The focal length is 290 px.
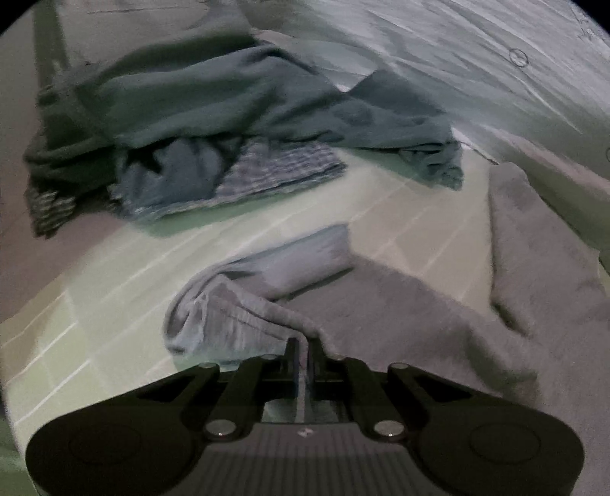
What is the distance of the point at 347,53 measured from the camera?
35.7 cm

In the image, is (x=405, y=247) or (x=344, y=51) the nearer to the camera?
(x=405, y=247)

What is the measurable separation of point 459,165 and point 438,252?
0.126 metres

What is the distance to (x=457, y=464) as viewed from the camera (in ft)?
0.142

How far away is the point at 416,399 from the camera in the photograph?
0.070 m

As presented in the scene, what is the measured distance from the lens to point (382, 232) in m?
0.241

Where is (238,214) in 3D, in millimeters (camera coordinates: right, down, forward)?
(-56, -55, 241)

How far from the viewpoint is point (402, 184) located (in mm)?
282

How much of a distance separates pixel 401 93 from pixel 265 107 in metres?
0.202

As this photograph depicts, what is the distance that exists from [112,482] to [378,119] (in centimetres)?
35.4

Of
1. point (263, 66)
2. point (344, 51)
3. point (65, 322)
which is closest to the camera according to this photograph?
point (65, 322)

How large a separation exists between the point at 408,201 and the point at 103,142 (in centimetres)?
29.7

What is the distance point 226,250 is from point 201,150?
9.9cm

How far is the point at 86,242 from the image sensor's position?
217mm

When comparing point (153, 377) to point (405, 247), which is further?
point (405, 247)

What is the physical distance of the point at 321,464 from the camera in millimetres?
48

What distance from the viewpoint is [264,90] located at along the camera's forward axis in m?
0.237

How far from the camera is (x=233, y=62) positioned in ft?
0.703

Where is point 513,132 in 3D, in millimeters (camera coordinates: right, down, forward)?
(308, -213, 294)

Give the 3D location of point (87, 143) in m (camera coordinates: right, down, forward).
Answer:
(-0.193, -0.121, 0.182)

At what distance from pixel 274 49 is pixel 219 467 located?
36.7 centimetres

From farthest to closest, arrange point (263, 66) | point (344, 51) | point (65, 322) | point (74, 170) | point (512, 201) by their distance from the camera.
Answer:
1. point (344, 51)
2. point (512, 201)
3. point (263, 66)
4. point (74, 170)
5. point (65, 322)

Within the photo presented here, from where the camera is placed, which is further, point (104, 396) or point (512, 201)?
point (512, 201)
